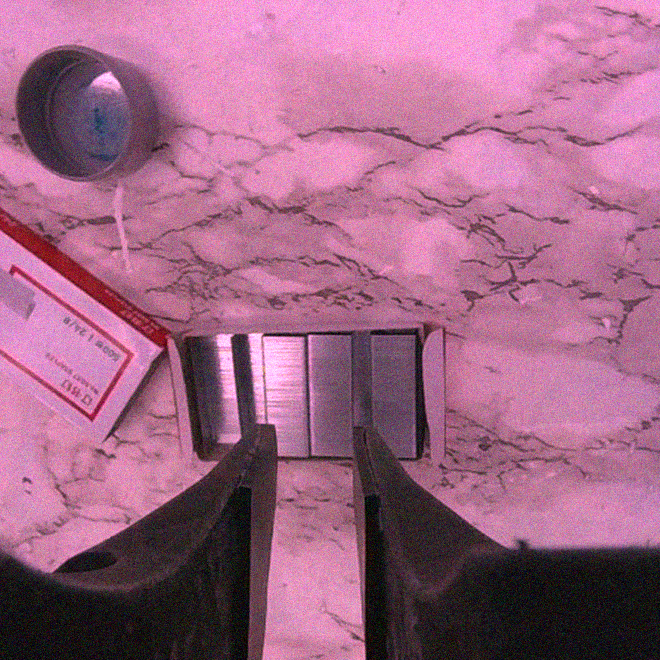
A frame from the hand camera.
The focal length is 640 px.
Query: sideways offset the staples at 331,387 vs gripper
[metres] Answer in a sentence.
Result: In the left-right direction, the staples at 331,387 are displaced from the claw by 0.003 m right.
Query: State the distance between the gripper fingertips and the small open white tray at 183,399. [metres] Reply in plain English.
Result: Straight-line range from the fingertips to the small open white tray at 183,399: 0.061 m.
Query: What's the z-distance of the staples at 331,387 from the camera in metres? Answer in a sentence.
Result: By my estimate, the staples at 331,387 are 0.188 m from the camera.
